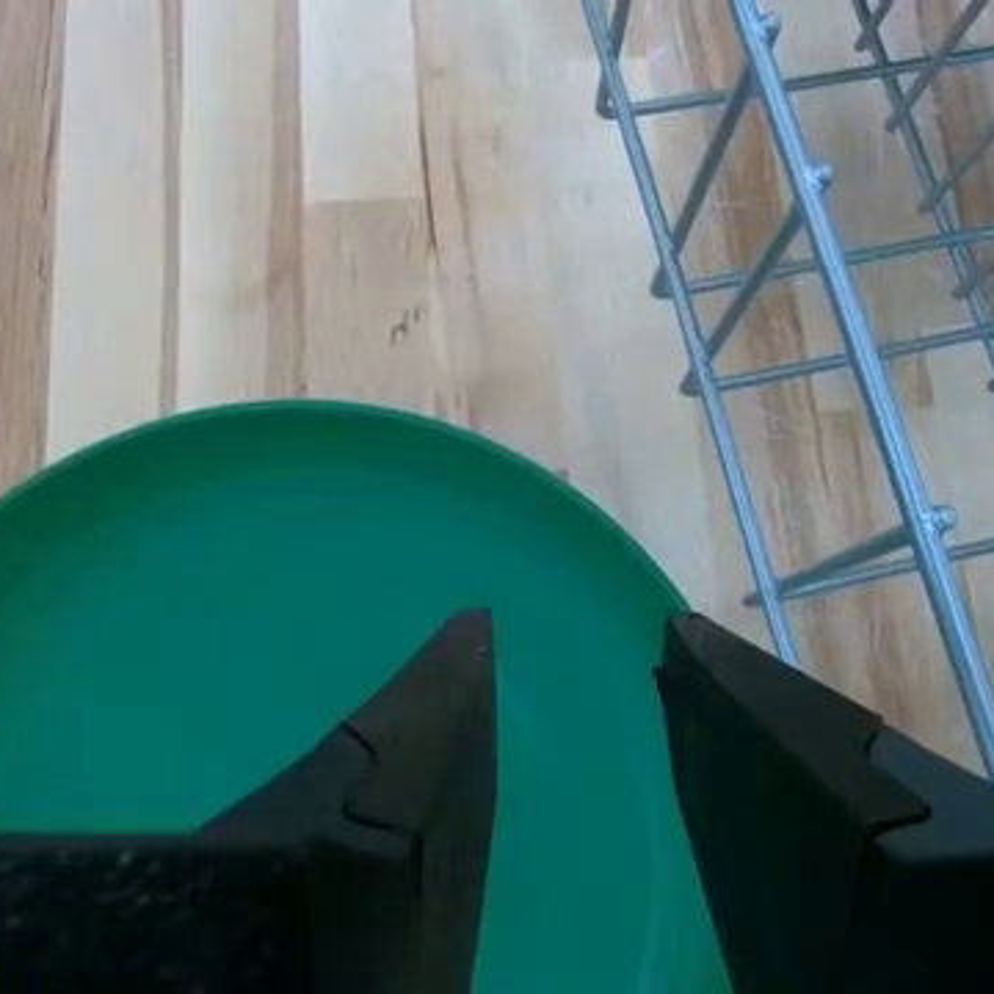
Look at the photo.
**Question:** how far forward must the claw go to be level with the top green plate @ x=161, y=636
A. 20.4 cm B. 13.7 cm C. 9.2 cm
**Answer:** B. 13.7 cm

**Question:** For alignment with the top green plate @ x=161, y=636, what lateral step should the arm take?
A. left by 11.1 cm B. right by 11.1 cm
**Answer:** A. left by 11.1 cm

